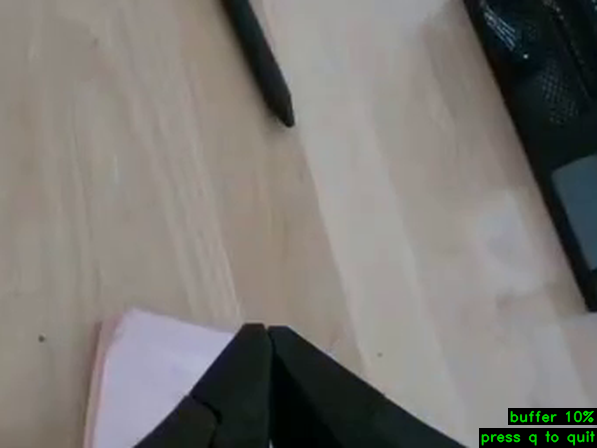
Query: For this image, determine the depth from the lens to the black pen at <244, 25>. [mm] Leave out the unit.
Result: 223
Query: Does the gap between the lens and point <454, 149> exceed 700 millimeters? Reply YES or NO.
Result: NO.
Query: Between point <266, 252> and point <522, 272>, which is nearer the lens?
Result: point <266, 252>
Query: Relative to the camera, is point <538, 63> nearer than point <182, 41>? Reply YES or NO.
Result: NO.
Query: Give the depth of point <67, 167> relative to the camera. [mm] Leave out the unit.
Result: 160
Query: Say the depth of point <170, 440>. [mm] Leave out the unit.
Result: 60
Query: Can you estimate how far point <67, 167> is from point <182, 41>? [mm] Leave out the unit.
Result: 74
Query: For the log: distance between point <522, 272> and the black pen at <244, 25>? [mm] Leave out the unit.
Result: 185
